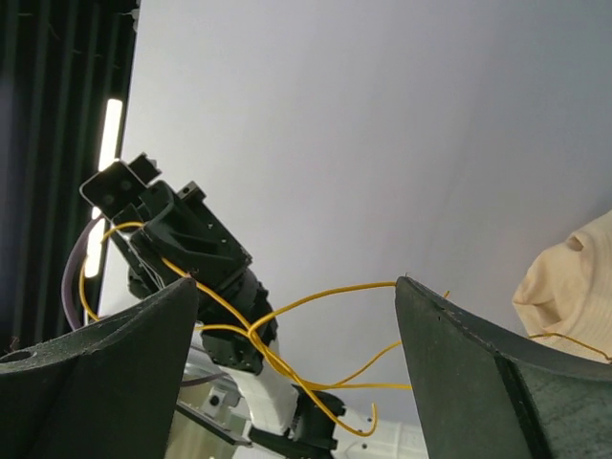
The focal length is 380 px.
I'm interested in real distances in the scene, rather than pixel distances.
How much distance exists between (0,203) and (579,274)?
2653 millimetres

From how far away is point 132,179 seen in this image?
315mm

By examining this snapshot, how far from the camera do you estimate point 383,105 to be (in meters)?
0.69

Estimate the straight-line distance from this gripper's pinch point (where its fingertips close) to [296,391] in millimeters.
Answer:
446

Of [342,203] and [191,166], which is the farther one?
[191,166]

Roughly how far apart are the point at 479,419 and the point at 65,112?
270.1cm

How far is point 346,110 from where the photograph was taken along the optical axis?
0.70 metres

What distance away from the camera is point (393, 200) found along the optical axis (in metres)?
0.72

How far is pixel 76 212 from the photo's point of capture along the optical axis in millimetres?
2324

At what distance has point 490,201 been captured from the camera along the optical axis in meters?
0.69

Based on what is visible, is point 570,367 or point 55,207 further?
point 55,207

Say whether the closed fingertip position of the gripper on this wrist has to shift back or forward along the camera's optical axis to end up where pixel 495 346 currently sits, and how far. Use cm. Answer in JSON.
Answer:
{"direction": "back", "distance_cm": 7.0}

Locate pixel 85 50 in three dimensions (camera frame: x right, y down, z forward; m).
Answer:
(-1.354, -1.122, 2.276)

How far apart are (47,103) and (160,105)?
6.317 ft

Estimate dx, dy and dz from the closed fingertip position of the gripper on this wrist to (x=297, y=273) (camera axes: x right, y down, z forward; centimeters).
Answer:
(-1.3, 6.5, 64.2)

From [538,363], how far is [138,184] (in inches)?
12.52

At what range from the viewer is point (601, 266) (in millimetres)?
525

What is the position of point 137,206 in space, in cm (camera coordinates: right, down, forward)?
(-14.3, -2.3, 31.7)

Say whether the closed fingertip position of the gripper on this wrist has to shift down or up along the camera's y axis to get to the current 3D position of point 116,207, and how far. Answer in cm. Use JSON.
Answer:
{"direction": "up", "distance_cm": 4.1}

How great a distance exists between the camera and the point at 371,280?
30.00 inches

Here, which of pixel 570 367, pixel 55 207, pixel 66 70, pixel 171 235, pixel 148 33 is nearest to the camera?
pixel 570 367

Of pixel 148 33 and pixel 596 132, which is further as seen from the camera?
pixel 148 33

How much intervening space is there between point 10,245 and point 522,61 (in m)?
2.61

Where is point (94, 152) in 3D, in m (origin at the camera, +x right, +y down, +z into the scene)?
(-1.387, -0.525, 2.434)

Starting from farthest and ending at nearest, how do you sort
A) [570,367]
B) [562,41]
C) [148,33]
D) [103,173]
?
[148,33] → [562,41] → [103,173] → [570,367]

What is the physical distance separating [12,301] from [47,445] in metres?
2.75

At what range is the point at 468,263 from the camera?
0.72 m
